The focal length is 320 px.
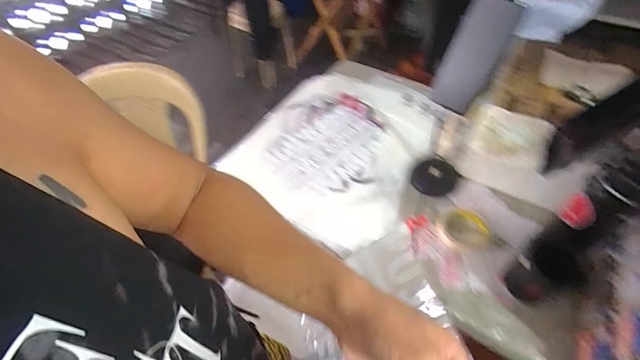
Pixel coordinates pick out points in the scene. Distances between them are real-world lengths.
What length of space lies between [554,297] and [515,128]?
342 mm

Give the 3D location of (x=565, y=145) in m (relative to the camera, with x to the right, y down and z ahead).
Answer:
(0.455, -0.064, 0.596)

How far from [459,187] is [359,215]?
23.4cm

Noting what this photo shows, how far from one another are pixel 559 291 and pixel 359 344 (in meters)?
0.469

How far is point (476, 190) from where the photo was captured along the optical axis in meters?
0.716

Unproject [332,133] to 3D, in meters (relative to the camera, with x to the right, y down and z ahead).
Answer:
(0.033, -0.121, 0.840)

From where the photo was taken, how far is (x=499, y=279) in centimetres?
59.6

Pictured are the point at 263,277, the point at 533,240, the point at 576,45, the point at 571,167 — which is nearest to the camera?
the point at 263,277

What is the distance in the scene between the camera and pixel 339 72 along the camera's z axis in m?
1.043

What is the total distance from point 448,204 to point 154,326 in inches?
24.43

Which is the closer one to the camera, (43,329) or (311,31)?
(43,329)

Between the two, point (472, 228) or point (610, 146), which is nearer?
point (610, 146)

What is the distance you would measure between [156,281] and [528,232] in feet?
2.345

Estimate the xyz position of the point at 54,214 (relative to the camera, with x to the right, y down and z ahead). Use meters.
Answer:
(-0.131, 0.017, 0.159)

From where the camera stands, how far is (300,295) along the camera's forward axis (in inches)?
11.31

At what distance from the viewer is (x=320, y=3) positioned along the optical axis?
89.07 inches

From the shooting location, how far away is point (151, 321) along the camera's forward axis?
0.202 m

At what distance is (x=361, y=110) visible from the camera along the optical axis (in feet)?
2.937

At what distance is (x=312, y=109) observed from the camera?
0.902m

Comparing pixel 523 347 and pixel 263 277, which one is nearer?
pixel 263 277

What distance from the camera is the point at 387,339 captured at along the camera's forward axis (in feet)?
0.752

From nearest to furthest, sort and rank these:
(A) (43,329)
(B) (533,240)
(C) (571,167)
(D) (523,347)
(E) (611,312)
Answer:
1. (A) (43,329)
2. (E) (611,312)
3. (D) (523,347)
4. (C) (571,167)
5. (B) (533,240)

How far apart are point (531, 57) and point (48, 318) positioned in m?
1.457
